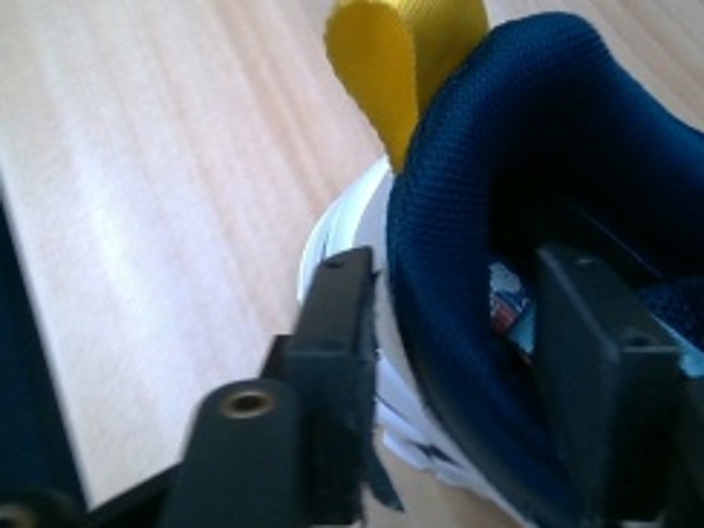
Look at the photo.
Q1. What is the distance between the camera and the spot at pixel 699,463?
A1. roughly 6.3cm

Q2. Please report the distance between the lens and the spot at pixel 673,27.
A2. roughly 21.5cm

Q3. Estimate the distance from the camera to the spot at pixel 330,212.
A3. roughly 19.1cm

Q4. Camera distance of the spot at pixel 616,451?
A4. roughly 7.1cm

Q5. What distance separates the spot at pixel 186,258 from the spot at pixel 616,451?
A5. roughly 14.9cm

